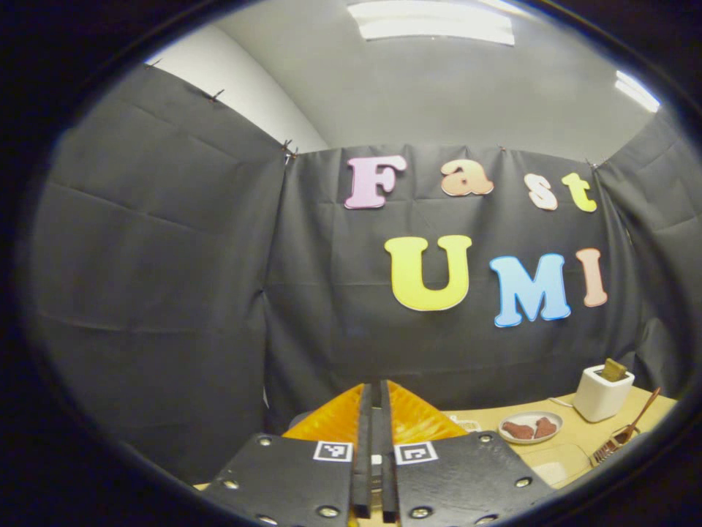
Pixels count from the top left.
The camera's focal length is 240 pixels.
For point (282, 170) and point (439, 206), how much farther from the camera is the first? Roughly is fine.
269 mm
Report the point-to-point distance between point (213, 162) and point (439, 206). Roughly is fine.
1028 mm
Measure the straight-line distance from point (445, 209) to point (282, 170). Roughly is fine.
938 mm
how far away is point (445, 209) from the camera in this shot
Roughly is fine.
952 mm
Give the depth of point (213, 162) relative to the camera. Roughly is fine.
794 mm
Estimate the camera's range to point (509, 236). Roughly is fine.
832 mm
